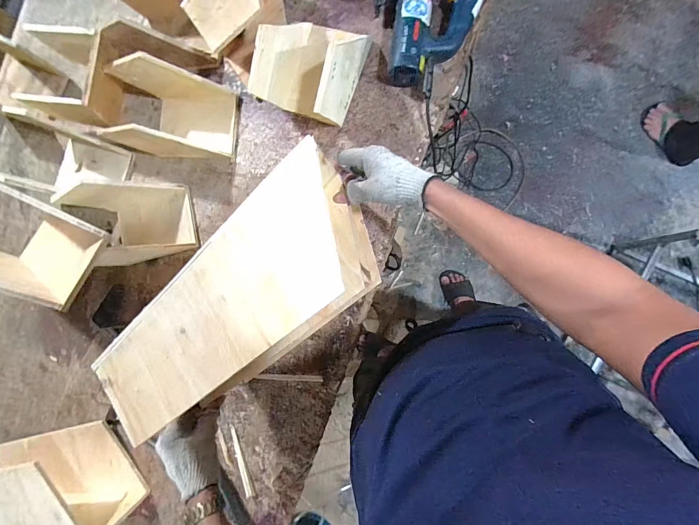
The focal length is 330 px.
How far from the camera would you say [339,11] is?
65.7cm

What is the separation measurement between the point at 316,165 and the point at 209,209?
16.05 inches

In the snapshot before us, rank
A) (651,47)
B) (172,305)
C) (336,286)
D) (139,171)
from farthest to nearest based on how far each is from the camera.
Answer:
(651,47)
(139,171)
(172,305)
(336,286)

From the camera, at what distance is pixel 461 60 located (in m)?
0.616

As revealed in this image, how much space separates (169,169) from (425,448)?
71.6 centimetres

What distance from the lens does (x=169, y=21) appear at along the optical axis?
2.247 ft

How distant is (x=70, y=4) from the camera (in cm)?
73.8

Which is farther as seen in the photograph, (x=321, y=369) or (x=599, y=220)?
(x=599, y=220)

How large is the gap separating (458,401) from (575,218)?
1.191m

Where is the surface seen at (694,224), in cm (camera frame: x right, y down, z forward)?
(116.7, -13.0, 111.7)

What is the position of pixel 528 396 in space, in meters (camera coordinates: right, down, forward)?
(0.159, 0.119, 0.294)

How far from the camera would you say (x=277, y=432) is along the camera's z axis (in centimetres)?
64.7

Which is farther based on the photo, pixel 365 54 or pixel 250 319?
pixel 365 54

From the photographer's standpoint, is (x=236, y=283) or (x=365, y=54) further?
(x=365, y=54)

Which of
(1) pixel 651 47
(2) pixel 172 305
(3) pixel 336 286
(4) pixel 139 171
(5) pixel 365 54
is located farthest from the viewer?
(1) pixel 651 47

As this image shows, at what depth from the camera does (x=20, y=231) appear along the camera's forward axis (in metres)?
0.756

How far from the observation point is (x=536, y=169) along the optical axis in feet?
4.116

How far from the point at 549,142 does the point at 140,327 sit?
4.683 feet

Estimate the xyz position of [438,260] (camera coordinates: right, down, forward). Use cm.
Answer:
(35.0, -1.0, 130.0)

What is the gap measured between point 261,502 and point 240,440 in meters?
0.122

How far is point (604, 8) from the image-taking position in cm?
125.5

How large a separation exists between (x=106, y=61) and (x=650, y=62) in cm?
167.3

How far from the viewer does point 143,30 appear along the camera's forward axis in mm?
604
